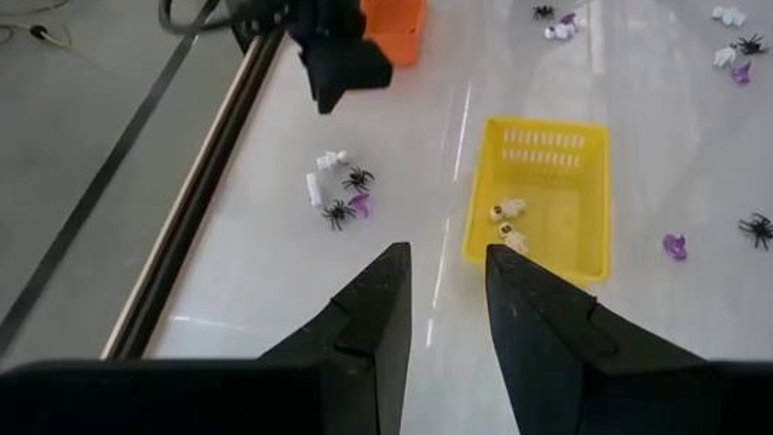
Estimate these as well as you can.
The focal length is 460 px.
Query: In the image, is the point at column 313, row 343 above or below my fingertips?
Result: below
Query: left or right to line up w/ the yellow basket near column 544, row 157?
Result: right
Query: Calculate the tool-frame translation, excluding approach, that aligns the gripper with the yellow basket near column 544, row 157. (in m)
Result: 0.124 metres right; 0.078 metres down
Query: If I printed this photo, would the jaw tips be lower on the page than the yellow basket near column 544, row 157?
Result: yes
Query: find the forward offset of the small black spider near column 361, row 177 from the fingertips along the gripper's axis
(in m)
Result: 0.368 metres
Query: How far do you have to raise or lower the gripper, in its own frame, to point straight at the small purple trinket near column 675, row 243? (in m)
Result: 0.135 metres down
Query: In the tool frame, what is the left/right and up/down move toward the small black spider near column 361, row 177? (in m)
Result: 0.061 metres left; 0.107 metres down
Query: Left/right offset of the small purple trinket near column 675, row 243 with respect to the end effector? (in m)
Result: 0.228 metres right
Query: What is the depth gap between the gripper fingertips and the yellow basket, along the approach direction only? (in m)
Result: 0.345 metres
